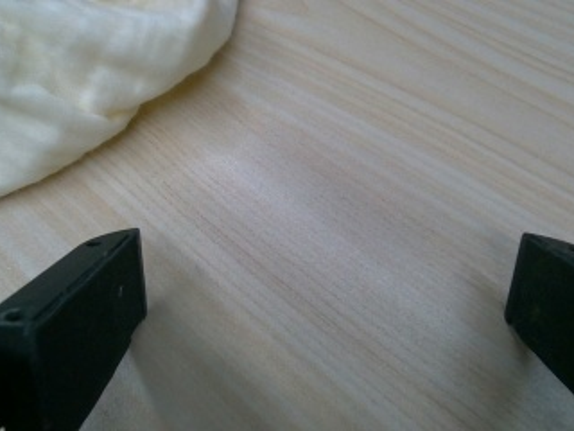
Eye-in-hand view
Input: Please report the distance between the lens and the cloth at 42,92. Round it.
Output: 10 cm
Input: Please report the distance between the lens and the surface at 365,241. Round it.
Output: 11 cm
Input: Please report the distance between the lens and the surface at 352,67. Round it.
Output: 14 cm
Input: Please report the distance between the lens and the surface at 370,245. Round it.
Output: 11 cm
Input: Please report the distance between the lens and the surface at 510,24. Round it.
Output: 15 cm
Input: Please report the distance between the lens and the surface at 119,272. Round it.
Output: 7 cm
